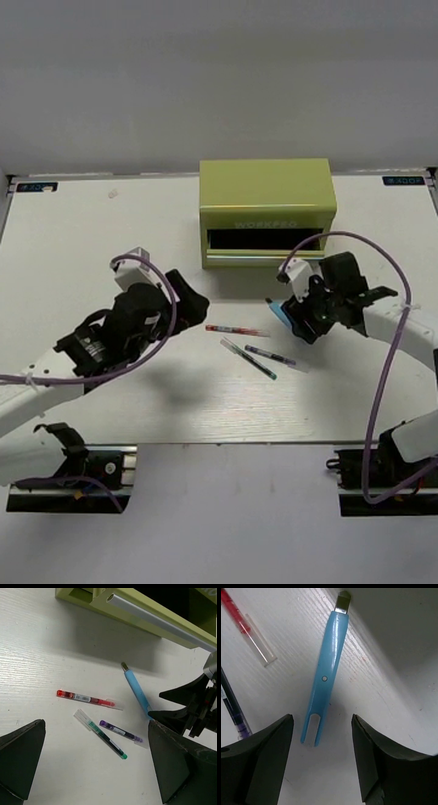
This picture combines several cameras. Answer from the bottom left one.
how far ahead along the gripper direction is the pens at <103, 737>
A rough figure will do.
Close to 8 cm.
